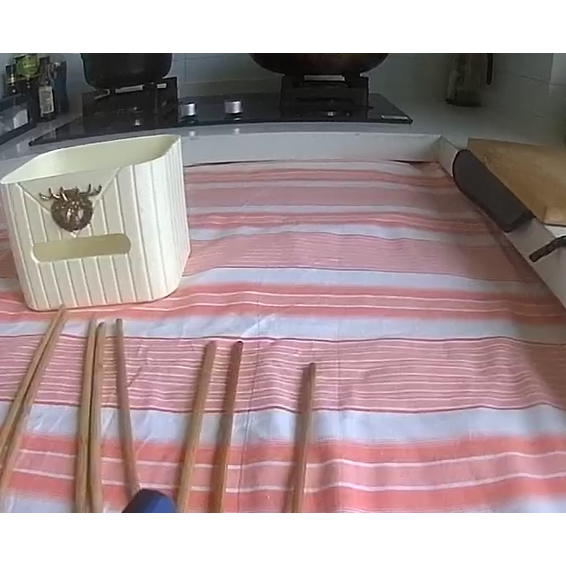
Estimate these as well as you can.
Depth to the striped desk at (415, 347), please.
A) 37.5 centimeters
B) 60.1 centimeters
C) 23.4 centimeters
A
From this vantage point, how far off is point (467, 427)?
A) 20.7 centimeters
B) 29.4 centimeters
B
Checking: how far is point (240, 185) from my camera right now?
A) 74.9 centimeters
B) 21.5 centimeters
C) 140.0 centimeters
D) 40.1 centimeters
A
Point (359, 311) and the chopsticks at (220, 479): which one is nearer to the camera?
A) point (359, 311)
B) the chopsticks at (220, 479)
B
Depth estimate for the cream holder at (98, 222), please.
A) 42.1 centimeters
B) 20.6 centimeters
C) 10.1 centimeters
A
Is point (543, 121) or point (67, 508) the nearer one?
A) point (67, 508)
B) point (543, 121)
A
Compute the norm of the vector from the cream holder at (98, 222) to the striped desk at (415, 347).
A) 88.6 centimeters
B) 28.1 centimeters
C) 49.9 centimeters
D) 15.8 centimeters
B
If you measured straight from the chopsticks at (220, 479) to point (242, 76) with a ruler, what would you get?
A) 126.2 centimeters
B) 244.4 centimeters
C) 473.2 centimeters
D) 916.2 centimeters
A
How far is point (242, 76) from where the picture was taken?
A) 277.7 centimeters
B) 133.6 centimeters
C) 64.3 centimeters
B
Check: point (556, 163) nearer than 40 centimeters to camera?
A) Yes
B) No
B
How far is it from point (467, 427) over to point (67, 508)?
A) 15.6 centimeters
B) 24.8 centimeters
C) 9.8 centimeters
B
